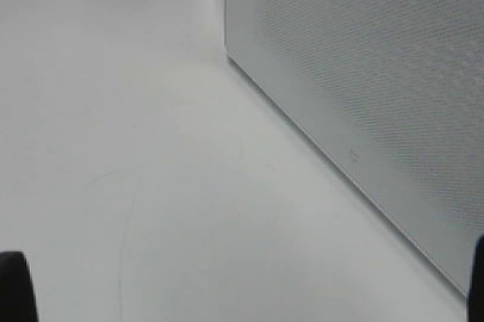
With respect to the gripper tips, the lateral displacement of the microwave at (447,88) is 111 mm right.
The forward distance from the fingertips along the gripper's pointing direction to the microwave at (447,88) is 218 mm.
